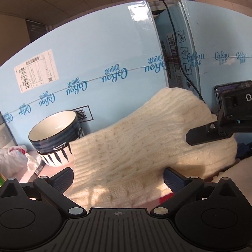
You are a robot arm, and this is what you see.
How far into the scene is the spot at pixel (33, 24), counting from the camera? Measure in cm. 217cm.
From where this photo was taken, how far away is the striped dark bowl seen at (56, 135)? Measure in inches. 9in.
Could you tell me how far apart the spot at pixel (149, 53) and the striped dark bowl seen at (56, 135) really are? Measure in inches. 9in.
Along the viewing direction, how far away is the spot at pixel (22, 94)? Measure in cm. 29cm.
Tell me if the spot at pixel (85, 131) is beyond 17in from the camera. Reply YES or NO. NO.
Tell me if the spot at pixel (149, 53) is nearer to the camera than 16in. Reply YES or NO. YES.
